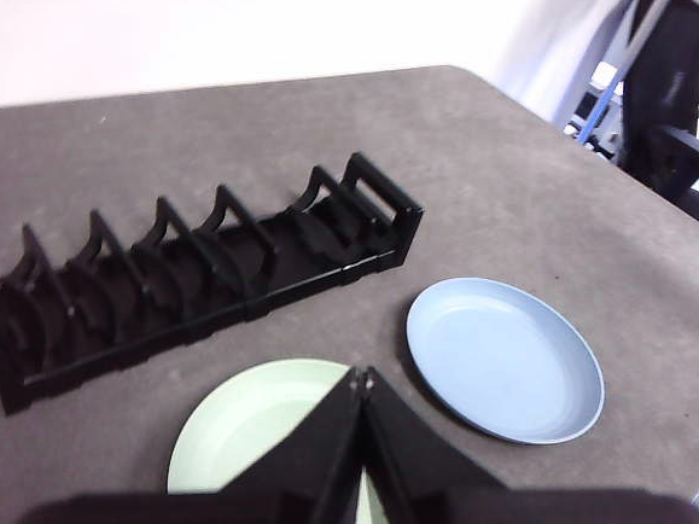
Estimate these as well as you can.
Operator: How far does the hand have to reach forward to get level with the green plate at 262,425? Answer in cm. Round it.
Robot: Around 25 cm
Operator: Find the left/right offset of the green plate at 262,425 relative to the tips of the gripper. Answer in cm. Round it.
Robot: 8 cm left
